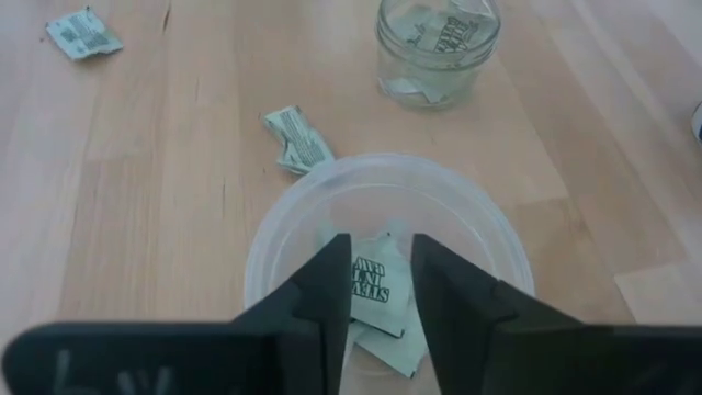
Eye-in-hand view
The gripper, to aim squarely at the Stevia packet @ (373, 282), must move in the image down.
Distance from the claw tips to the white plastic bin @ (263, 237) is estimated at 6.0 centimeters.
